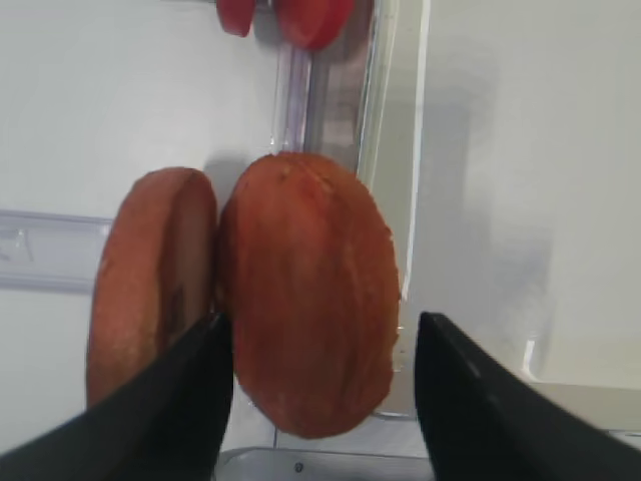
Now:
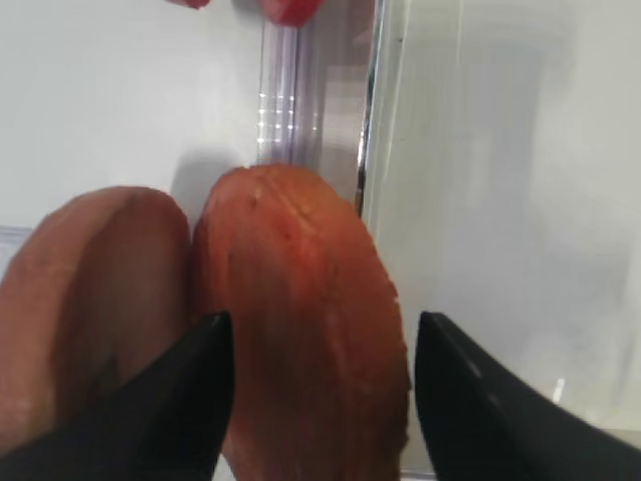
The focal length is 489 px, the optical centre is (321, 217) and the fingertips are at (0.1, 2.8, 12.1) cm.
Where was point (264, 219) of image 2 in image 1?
[292, 187]
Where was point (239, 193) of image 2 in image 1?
[269, 173]
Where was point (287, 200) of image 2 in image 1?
[312, 171]
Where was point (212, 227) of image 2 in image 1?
[242, 204]
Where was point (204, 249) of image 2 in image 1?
[236, 221]
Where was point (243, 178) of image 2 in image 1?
[272, 162]
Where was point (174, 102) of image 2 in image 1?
[205, 114]
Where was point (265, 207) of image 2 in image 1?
[293, 179]
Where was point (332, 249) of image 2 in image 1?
[346, 201]
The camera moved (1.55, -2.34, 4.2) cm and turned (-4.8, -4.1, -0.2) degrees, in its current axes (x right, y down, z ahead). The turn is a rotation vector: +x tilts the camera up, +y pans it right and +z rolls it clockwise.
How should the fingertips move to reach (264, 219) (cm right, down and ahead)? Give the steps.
Match in image 1: (292, 187)
Lens distortion: small
Corrected for the turn = (292, 187) rotated by (4.8, 4.1, 0.2) degrees = (327, 146)
Shift in y = 146 − 219 = -73 px
Pixels from centre = 146 − 217 = -71 px
Depth = (focal length × move down − pixels from centre × move ahead) ÷ shift = (489 × (-2.34) − (-71) × 4.2) ÷ (-73) = (-1144.26 − (-298.2)) ÷ (-73) = -846.06 ÷ (-73) = 11.6 cm
Right of the camera = (x − centre x) × depth ÷ focal length = (264 − 321) × 11.6 ÷ 489 = -1.4 cm
Down from the camera = (y − centre y) × depth ÷ focal length = (219 − 217) × 11.6 ÷ 489 = 0.0 cm
Offset = (right, down, depth) − fingertips = (-1.4, 0.0, 11.6) − (0.1, 2.8, 12.1) = (-1.5, -2.8, -0.5) cm
Would closing now pinch that exact spot? no
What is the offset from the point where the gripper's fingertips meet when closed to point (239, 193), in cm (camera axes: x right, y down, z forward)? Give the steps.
Match in image 1: (269, 173)
Lens distortion: small
Corrected for the turn = (269, 173) rotated by (4.8, 4.1, 0.2) degrees = (304, 131)
Shift in x = 304 − 239 = 65 px
Pixels from centre = 304 − 321 = -17 px
Depth = (focal length × move right − pixels from centre × move ahead) ÷ shift = (489 × 1.55 − (-17) × 4.2) ÷ 65 = (757.95 − (-71.4)) ÷ 65 = 829.35 ÷ 65 = 12.8 cm
Right of the camera = (x − centre x) × depth ÷ focal length = (239 − 321) × 12.8 ÷ 489 = -2.1 cm
Down from the camera = (y − centre y) × depth ÷ focal length = (193 − 217) × 12.8 ÷ 489 = -0.6 cm
Offset = (right, down, depth) − fingertips = (-2.1, -0.6, 12.8) − (0.1, 2.8, 12.1) = (-2.2, -3.4, 0.7) cm
Would closing now pinch that exact spot? no
